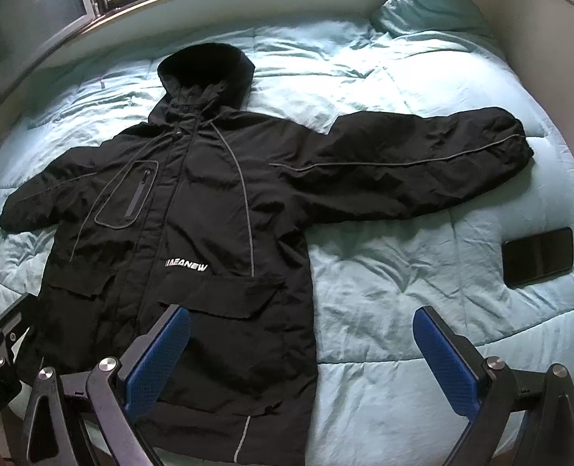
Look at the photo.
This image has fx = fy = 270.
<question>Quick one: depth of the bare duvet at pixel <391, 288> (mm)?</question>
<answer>about 356 mm</answer>
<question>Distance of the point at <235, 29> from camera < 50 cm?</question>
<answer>no</answer>
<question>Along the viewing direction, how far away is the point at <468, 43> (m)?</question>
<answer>about 0.435 m</answer>
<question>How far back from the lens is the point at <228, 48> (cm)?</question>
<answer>about 51.7 cm</answer>
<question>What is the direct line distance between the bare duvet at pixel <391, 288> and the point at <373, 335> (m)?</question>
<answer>about 0.074 m</answer>
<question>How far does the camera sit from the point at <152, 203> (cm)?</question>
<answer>about 44.5 cm</answer>
